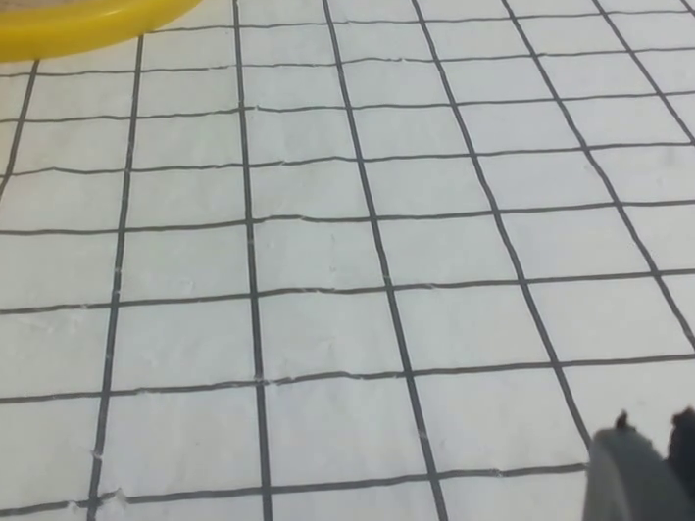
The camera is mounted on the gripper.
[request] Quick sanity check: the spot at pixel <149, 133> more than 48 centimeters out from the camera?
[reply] nope
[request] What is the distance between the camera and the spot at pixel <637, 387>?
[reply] 28.6 centimeters from the camera.
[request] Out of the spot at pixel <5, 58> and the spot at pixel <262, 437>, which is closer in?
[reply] Pretty sure it's the spot at pixel <262, 437>.
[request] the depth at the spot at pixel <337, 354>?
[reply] It's 29.2 centimeters away.
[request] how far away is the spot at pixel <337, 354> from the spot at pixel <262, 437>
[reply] My estimate is 4.1 centimeters.
